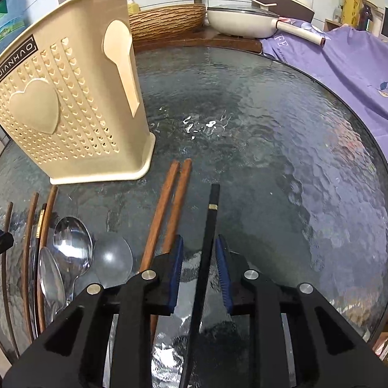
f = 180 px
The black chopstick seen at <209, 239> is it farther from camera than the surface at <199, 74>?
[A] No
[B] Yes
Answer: [A] No
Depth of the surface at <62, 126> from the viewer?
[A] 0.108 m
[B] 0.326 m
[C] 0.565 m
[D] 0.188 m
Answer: [A] 0.108 m
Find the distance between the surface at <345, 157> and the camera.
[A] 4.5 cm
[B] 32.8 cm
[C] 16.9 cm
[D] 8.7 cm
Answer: [C] 16.9 cm
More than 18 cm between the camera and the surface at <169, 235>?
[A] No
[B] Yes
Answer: [A] No
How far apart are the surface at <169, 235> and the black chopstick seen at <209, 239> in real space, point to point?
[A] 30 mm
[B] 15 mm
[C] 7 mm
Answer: [A] 30 mm
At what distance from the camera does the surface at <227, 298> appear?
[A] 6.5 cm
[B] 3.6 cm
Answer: [A] 6.5 cm
